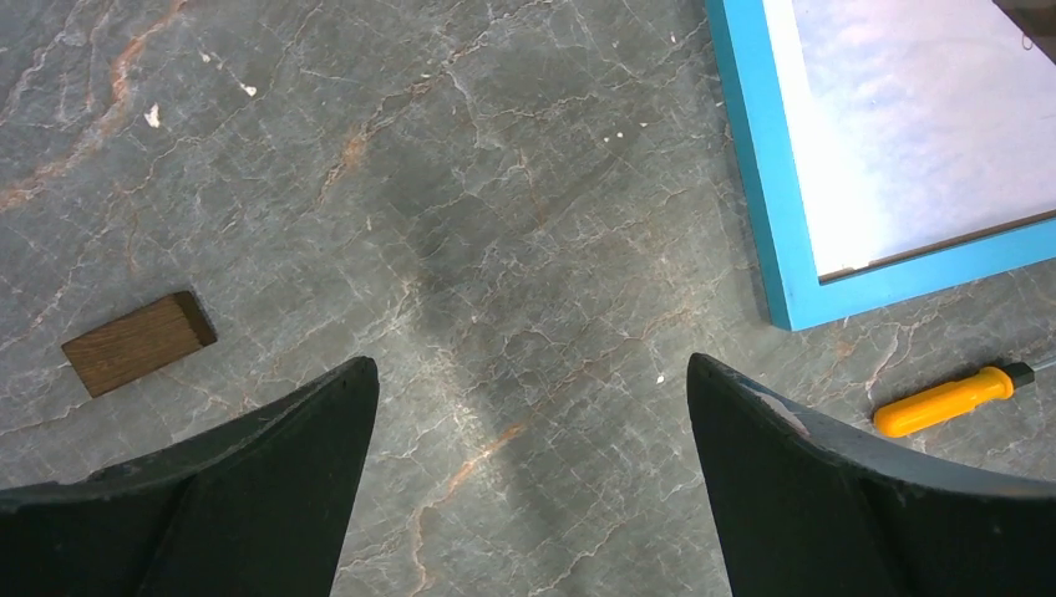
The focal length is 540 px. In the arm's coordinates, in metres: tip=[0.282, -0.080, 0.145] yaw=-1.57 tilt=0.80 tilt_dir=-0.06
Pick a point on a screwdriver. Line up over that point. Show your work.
Screwdriver: at (952, 398)
Going straight down, the gripper lands at: (516, 313)
Offset right in the image: about 0.241 m
Offset up in the image: about -0.050 m
Image right, in the arm's axes = (cos(yaw), sin(yaw)) = (cos(-1.57), sin(-1.57)) = (0.001, -1.000)
Image up, in the arm's axes = (-sin(yaw), cos(yaw)) = (1.000, 0.001)
Move = offset right * image right + offset up * image up = 0.241 * (0.001, -1.000) + (-0.050) * (1.000, 0.001) = (-0.050, -0.241) m
New position = tip + move = (0.282, -0.080) + (-0.050, -0.241) = (0.232, -0.321) m
Length of the move = sqrt((-0.050)^2 + (-0.241)^2) = 0.246 m
Lined up before moving (within 0.02 m)? 0.246 >= 0.02, so no
